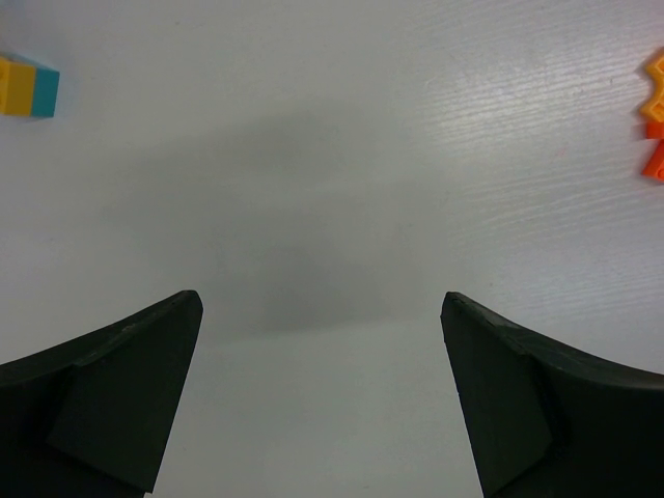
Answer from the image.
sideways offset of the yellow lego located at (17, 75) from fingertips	0.188 m to the left
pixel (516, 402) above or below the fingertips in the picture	below
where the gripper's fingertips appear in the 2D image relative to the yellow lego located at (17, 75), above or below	below
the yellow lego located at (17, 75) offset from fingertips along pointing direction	0.158 m
